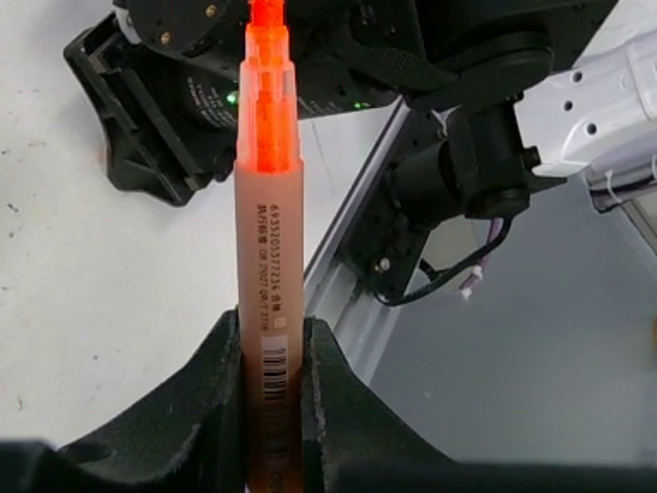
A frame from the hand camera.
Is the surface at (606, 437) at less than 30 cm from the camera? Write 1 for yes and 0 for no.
0
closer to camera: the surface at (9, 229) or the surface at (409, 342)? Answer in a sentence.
The surface at (9, 229) is in front.
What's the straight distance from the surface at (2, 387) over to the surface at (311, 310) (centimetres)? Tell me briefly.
About 22.2 cm apart.
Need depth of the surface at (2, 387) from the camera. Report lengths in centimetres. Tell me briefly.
34.9 cm.
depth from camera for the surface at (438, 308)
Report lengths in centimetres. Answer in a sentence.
I'd estimate 59.3 cm.
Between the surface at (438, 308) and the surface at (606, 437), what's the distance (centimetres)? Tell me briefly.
Roughly 28.0 cm in a straight line.
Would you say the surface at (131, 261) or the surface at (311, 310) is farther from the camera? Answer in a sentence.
The surface at (311, 310) is further.
